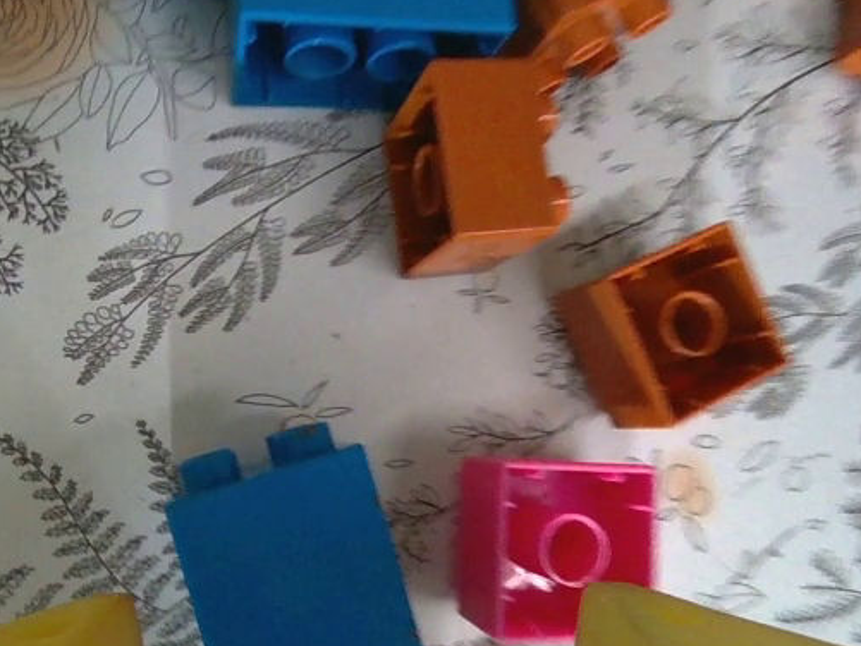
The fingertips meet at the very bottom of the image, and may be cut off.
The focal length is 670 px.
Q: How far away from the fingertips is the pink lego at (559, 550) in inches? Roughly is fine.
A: 2 in
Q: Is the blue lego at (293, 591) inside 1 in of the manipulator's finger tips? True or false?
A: true
